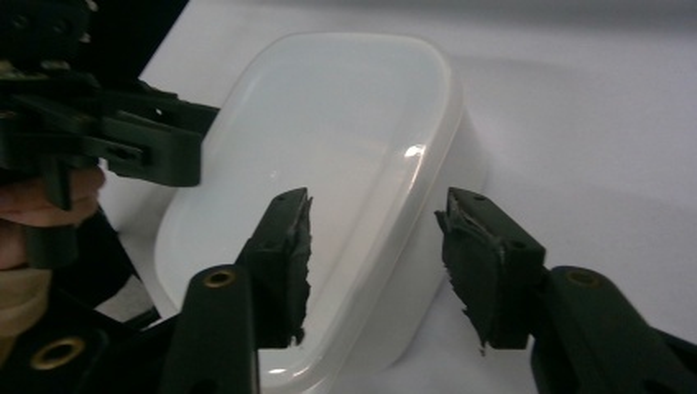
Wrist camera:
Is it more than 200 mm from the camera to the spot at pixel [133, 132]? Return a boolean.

False

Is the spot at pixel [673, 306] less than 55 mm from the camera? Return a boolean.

False

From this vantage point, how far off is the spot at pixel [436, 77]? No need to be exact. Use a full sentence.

As far as I can tell, the spot at pixel [436, 77] is 104 mm from the camera.

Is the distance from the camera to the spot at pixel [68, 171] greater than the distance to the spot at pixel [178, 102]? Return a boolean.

False

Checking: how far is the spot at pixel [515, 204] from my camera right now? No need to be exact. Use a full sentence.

The estimated depth of the spot at pixel [515, 204] from the camera is 143 mm.

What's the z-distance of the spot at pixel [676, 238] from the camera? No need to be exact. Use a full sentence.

The distance from the camera to the spot at pixel [676, 238] is 112 mm.

